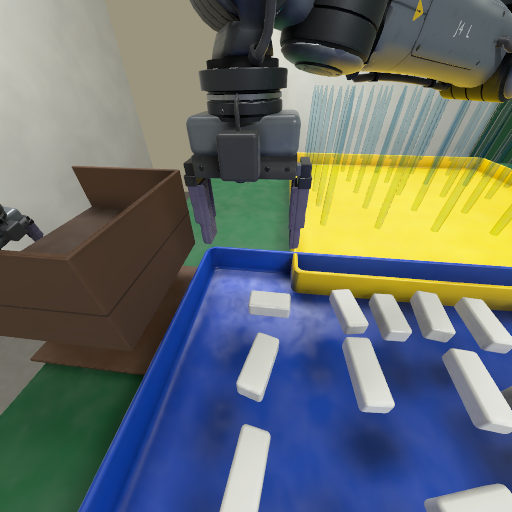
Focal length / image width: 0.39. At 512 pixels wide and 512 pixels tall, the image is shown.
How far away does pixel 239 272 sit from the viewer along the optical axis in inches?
17.54

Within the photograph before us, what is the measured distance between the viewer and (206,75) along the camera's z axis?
0.15 metres

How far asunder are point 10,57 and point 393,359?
83.18 inches

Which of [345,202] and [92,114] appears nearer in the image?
[345,202]

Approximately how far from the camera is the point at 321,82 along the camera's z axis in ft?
5.72

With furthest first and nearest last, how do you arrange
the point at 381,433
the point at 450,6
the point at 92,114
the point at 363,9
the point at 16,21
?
1. the point at 92,114
2. the point at 16,21
3. the point at 381,433
4. the point at 450,6
5. the point at 363,9

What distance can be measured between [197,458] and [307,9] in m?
0.40

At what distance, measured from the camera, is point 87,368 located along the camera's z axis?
30.3 centimetres

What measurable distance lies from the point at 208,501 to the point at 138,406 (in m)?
0.11

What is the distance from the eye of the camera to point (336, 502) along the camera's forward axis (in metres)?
0.20

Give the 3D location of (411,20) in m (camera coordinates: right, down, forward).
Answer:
(0.122, -0.185, 0.169)

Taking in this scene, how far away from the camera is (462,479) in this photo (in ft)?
0.70

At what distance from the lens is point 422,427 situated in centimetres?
24.5

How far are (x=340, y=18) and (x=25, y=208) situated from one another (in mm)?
1815

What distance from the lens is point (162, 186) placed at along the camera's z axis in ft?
0.94

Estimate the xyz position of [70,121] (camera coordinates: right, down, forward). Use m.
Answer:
(-1.293, -0.938, 1.499)

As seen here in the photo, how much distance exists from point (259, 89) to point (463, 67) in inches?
9.87

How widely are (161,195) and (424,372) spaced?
427 millimetres

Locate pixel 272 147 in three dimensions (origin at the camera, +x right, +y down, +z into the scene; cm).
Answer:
(1.4, -9.0, 17.9)

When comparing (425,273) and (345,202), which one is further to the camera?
(345,202)

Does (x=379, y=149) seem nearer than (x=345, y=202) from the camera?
No

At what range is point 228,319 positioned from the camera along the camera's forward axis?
0.36 m

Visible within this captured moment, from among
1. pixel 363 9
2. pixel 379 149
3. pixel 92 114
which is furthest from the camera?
pixel 379 149
